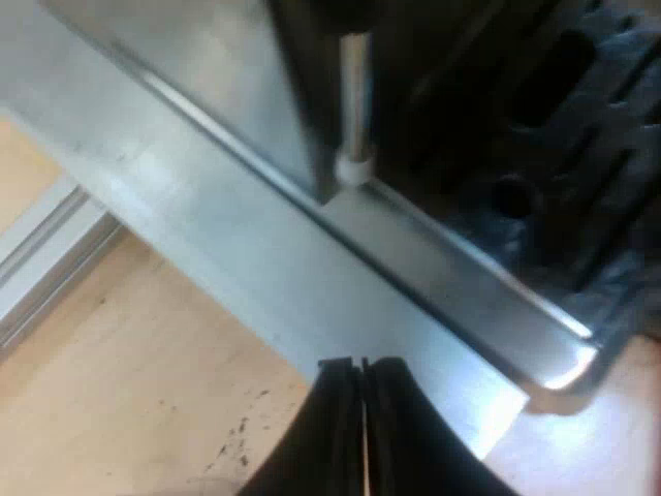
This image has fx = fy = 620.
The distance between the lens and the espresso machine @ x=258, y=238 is 25.3 cm.
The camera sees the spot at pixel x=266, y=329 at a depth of 24.4 cm.
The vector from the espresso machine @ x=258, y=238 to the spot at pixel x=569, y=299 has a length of 12.4 cm.
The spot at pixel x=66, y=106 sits 26.8 cm from the camera.
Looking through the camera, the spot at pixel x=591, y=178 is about 25.4 cm away.
